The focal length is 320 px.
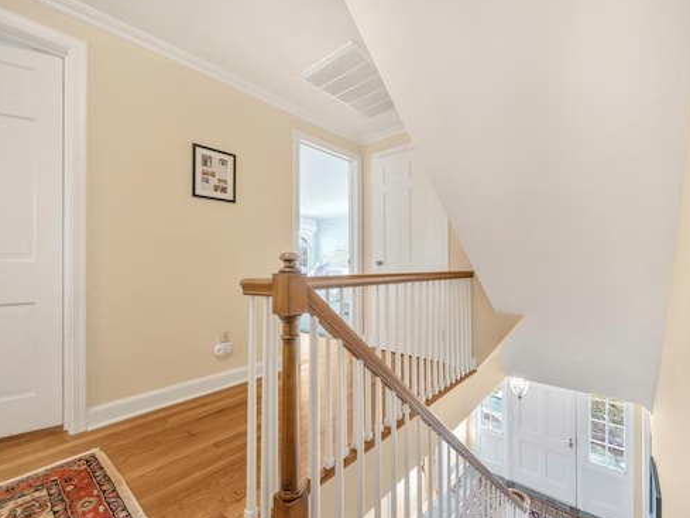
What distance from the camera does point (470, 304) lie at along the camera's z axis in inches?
106

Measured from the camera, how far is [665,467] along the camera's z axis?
5.56ft

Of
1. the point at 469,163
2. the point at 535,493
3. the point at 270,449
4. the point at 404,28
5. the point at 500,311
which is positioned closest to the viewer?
the point at 270,449

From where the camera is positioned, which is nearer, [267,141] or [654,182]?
[654,182]

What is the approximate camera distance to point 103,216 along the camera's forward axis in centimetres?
204

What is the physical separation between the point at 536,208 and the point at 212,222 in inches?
86.0

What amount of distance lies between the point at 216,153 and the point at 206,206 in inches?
16.1

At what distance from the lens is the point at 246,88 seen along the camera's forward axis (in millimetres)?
2603

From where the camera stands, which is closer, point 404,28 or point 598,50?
point 598,50

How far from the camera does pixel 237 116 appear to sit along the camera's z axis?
8.47ft

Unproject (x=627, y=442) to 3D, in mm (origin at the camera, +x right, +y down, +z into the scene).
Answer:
(3561, 2301, 3563)

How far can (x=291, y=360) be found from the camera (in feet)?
3.25

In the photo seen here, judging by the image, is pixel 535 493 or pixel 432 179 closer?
pixel 432 179

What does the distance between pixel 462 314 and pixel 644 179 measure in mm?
1569

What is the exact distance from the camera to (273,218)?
110 inches

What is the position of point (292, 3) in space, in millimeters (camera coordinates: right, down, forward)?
(-265, -1402, 1773)

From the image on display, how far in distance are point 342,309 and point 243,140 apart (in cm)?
168

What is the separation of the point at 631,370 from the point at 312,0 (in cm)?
324

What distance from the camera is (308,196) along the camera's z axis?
6021mm

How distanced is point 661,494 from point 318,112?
153 inches

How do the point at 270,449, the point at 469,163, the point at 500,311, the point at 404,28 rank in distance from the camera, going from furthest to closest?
the point at 500,311 > the point at 469,163 > the point at 404,28 > the point at 270,449

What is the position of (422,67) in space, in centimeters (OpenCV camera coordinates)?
(38, -90, 144)

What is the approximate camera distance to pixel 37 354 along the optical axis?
1.92 meters
